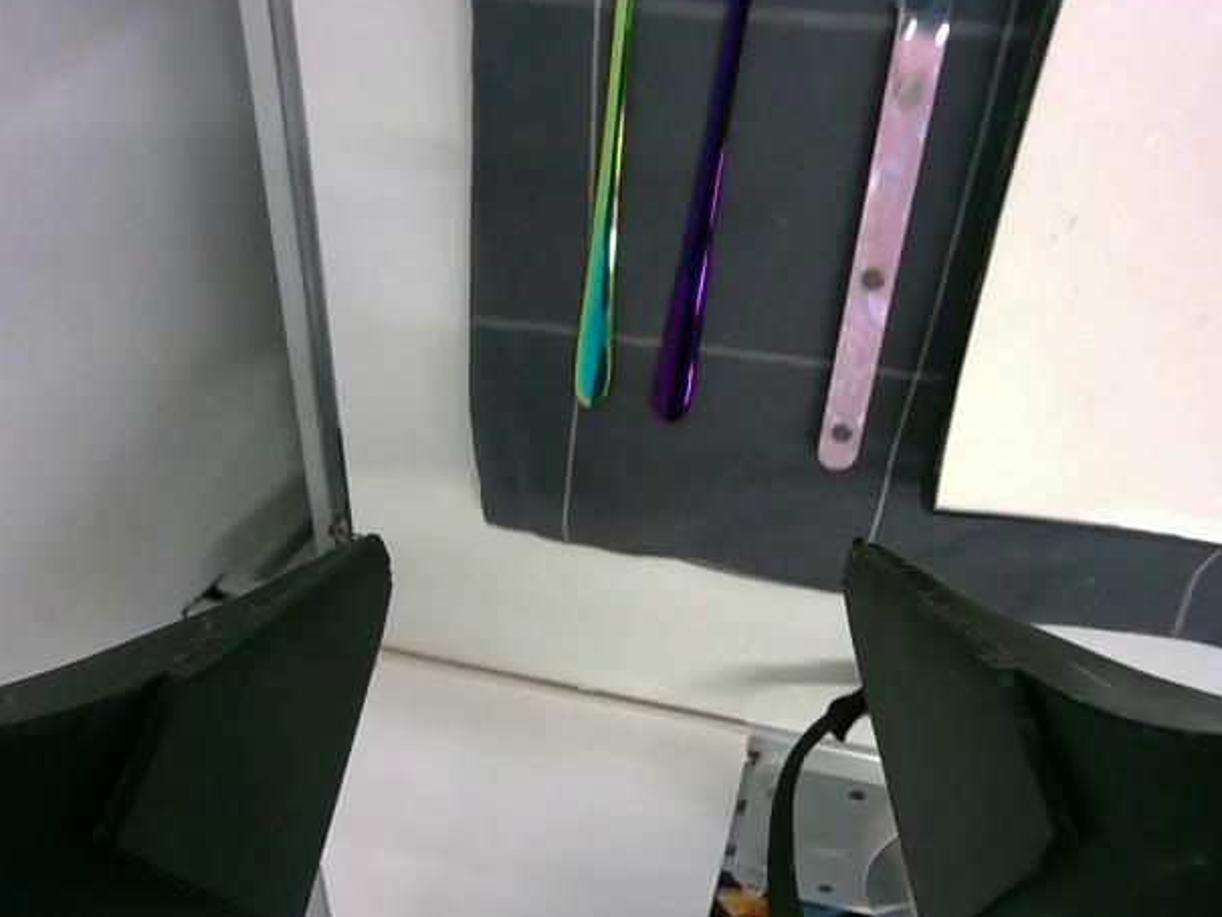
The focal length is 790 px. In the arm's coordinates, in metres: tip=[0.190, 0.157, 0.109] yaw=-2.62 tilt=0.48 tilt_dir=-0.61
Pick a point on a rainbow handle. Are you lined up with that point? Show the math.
Rainbow handle: at (604, 241)
Going straight down, the gripper lands at: (697, 380)
Gap right in the picture: about -0.027 m
Gap up in the picture: about 0.041 m
Picture right, in the arm's axes = (cos(yaw), sin(yaw)) = (cos(-2.62), sin(-2.62)) = (-0.867, -0.498)
Picture up, in the arm's axes = (-sin(yaw), cos(yaw)) = (0.498, -0.867)
Move = gap right * picture right + gap up * picture up = -0.027 * (-0.867, -0.498) + 0.041 * (0.498, -0.867) = (0.044, -0.022) m
New position = tip + move = (0.190, 0.157) + (0.044, -0.022) = (0.234, 0.135) m
Length of the move = sqrt(0.044^2 + (-0.022)^2) = 0.049 m
Lined up (within 0.02 m)? 0.049 >= 0.02, so no
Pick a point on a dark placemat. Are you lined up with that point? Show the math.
Dark placemat: at (804, 463)
Going straight down, the gripper lands at: (697, 380)
Gap right in the picture: about 0.033 m
Gap up in the picture: about -0.025 m
Picture right, in the arm's axes = (cos(yaw), sin(yaw)) = (cos(-2.62), sin(-2.62)) = (-0.867, -0.498)
Picture up, in the arm's axes = (-sin(yaw), cos(yaw)) = (0.498, -0.867)
Move = gap right * picture right + gap up * picture up = 0.033 * (-0.867, -0.498) + (-0.025) * (0.498, -0.867) = (-0.041, 0.005) m
New position = tip + move = (0.190, 0.157) + (-0.041, 0.005) = (0.149, 0.162) m
Length of the move = sqrt((-0.041)^2 + 0.005^2) = 0.041 m
Lined up (within 0.02 m)? 0.041 >= 0.02, so no
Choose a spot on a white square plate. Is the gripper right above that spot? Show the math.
White square plate: at (1148, 259)
Going straight down, the gripper lands at: (697, 380)
Gap right in the picture: about 0.112 m
Gap up in the picture: about 0.042 m
Picture right, in the arm's axes = (cos(yaw), sin(yaw)) = (cos(-2.62), sin(-2.62)) = (-0.867, -0.498)
Picture up, in the arm's axes = (-sin(yaw), cos(yaw)) = (0.498, -0.867)
Move = gap right * picture right + gap up * picture up = 0.112 * (-0.867, -0.498) + 0.042 * (0.498, -0.867) = (-0.076, -0.092) m
New position = tip + move = (0.190, 0.157) + (-0.076, -0.092) = (0.114, 0.065) m
Length of the move = sqrt((-0.076)^2 + (-0.092)^2) = 0.119 m
Lined up (within 0.02 m)? 0.119 >= 0.02, so no
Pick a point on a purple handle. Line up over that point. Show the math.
Purple handle: at (701, 219)
Going straight down, the gripper lands at: (697, 380)
Gap right in the picture: about 0.000 m
Gap up in the picture: about 0.047 m
Picture right, in the arm's axes = (cos(yaw), sin(yaw)) = (cos(-2.62), sin(-2.62)) = (-0.867, -0.498)
Picture up, in the arm's axes = (-sin(yaw), cos(yaw)) = (0.498, -0.867)
Move = gap right * picture right + gap up * picture up = 0.000 * (-0.867, -0.498) + 0.047 * (0.498, -0.867) = (0.023, -0.041) m
New position = tip + move = (0.190, 0.157) + (0.023, -0.041) = (0.213, 0.116) m
Length of the move = sqrt(0.023^2 + (-0.041)^2) = 0.047 m
Lined up already (within 0.02 m)? 0.047 >= 0.02, so no
